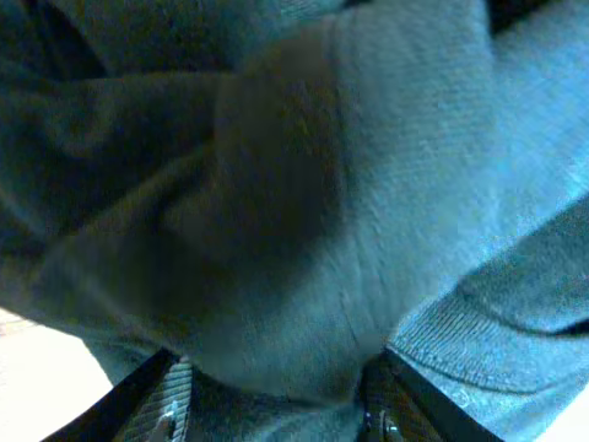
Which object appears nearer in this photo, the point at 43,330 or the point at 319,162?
the point at 319,162

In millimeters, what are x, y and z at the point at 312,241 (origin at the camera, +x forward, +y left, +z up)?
(81, -4, -4)

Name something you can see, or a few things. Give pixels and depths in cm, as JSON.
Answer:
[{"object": "black T-shirt", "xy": [293, 221], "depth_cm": 8.2}]

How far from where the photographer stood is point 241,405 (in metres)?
0.096

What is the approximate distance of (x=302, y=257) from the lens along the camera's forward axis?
8.2 centimetres

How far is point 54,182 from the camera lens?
90 millimetres

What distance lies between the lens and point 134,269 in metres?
0.087

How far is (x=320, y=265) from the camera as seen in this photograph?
0.269 feet

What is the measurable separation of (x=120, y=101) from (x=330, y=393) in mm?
81

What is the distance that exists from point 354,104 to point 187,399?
0.076 m

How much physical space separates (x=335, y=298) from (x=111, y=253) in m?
0.050

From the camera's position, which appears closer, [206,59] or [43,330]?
[206,59]

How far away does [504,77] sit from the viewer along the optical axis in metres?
0.088

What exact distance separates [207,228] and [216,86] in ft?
0.103

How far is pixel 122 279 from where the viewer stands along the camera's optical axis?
0.087 m

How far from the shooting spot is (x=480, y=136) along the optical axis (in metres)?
0.087

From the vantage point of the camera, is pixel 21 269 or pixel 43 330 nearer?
pixel 21 269

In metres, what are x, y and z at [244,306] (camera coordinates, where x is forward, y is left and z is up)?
(0.083, 0.011, -0.018)
